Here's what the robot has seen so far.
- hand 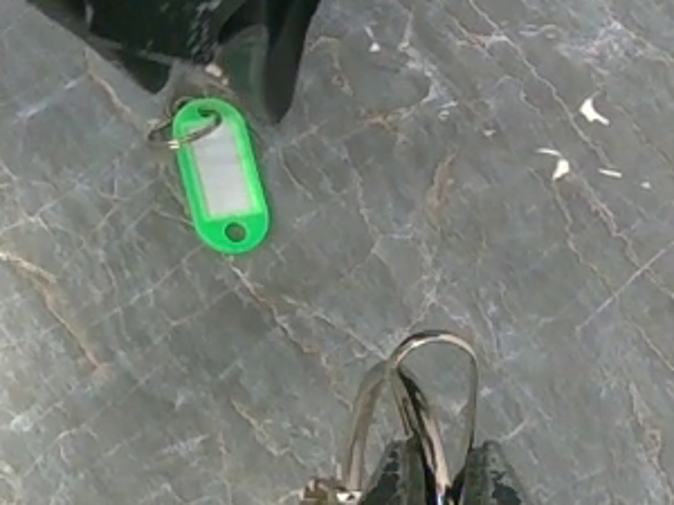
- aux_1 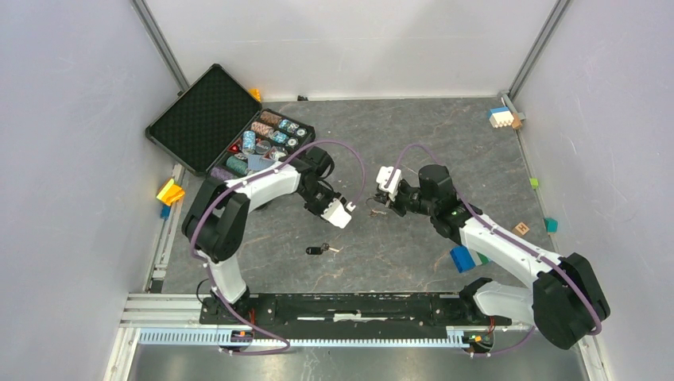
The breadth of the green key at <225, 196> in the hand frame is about 23 mm.
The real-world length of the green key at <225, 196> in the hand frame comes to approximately 49 mm.
